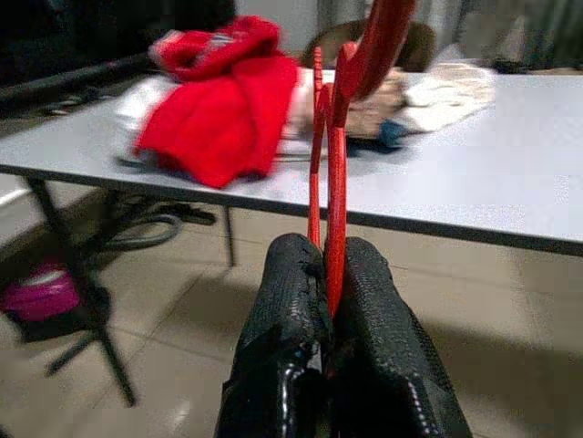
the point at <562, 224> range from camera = 32.1 centimeters
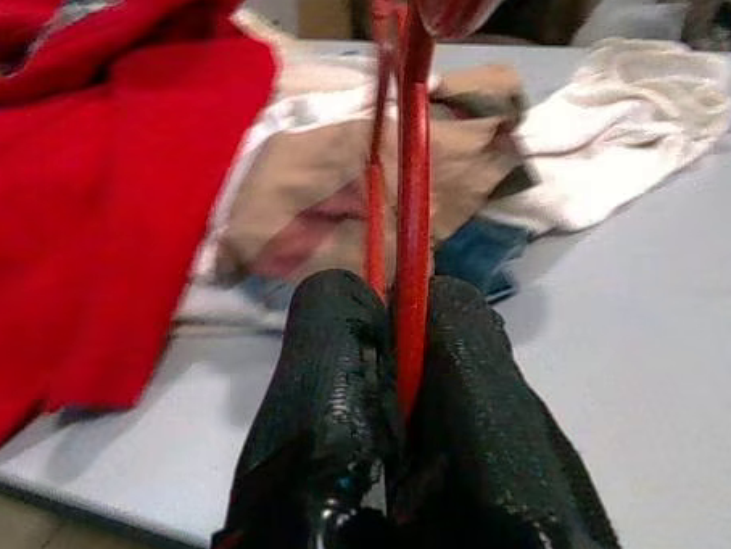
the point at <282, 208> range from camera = 26.4 centimeters
